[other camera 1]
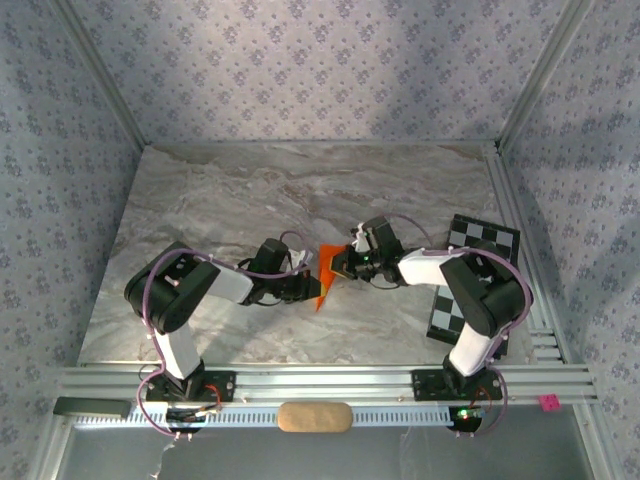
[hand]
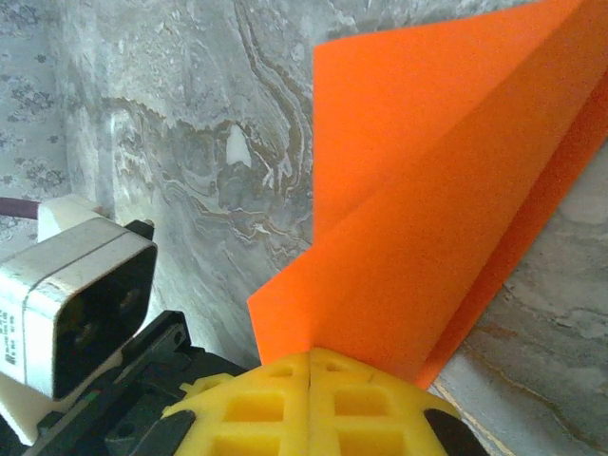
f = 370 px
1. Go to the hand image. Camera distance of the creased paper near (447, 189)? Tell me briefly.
Approximately 76 millimeters.
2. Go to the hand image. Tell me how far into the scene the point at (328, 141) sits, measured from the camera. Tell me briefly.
113 millimeters from the camera.
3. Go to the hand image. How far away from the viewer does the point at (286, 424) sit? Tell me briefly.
Somewhere near 60 millimeters.
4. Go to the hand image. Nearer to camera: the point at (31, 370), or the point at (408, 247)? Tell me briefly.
the point at (408, 247)
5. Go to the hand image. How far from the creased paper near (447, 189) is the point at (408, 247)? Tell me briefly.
Roughly 15 millimeters in a straight line.
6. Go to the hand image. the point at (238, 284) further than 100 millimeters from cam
Yep.
